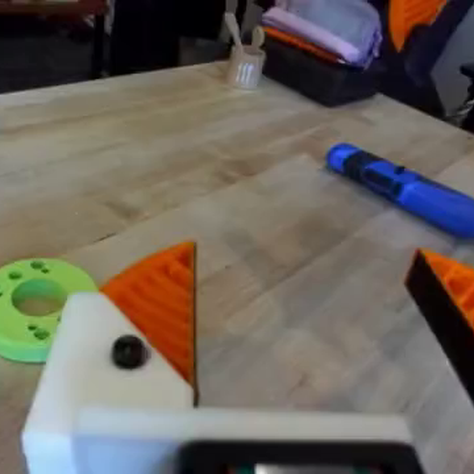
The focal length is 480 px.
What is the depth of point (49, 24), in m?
3.435
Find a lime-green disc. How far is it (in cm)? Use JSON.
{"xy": [23, 294], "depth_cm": 36.1}
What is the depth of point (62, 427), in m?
0.092
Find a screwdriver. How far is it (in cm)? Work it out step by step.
Position in the image: (428, 199)
Edges: (411, 212), (428, 179)
Size in pixels = sqrt((428 - 411)^2 + (212 - 179)^2) = 37 px
Actual size ≈ 4.3 cm
Distance = focal length * actual size / size in pixels = 480 * 4.3 / 37 = 55.8 cm
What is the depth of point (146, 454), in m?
0.087
